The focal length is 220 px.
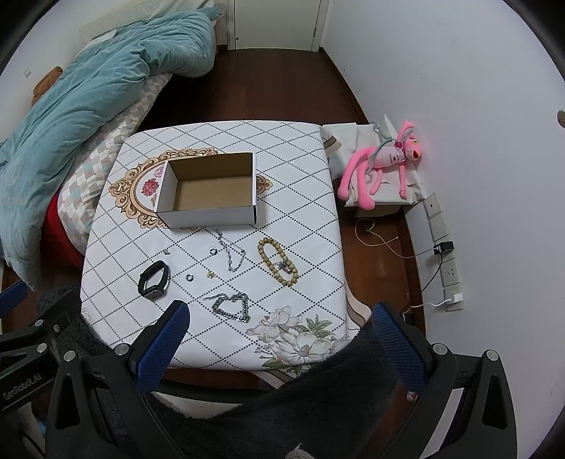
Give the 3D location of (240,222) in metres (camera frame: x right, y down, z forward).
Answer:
(-0.075, -0.033, 0.398)

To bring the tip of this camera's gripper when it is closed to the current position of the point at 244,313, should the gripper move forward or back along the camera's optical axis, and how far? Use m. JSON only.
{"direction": "forward", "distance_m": 0.220}

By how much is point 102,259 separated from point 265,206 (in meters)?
0.38

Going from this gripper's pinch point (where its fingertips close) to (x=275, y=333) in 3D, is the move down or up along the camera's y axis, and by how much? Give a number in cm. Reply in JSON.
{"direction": "down", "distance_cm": 12.1}

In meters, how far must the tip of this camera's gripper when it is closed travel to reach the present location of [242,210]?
0.25

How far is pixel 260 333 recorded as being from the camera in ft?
1.13

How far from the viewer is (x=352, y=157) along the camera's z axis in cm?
79.7

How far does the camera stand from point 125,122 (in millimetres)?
493

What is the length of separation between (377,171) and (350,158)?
0.412 feet

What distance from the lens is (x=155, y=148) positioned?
46.4cm

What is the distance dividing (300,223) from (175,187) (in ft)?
0.89

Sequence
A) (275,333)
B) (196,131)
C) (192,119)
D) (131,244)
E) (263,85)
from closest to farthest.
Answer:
(275,333) → (131,244) → (196,131) → (192,119) → (263,85)

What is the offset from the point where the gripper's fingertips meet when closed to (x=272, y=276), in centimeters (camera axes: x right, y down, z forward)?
(-1.6, 2.8, 25.0)

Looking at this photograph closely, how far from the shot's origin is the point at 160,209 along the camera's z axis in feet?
1.12

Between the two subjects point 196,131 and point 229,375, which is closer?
point 196,131

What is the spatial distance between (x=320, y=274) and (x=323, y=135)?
402mm

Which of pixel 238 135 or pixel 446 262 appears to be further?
pixel 446 262

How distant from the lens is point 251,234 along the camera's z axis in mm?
403

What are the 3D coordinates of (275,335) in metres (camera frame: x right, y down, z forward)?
(-0.009, 0.161, 0.344)

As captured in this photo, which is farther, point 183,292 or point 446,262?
point 446,262

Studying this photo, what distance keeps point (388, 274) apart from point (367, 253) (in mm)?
136

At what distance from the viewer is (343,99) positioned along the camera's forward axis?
1292 millimetres

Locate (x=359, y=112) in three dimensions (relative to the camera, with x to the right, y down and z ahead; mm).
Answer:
(505, -823, 1171)

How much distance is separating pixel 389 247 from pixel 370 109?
799mm

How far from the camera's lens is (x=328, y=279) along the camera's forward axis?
383 mm

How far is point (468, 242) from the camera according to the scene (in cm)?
51.0

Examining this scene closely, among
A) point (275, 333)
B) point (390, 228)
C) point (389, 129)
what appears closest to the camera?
point (275, 333)
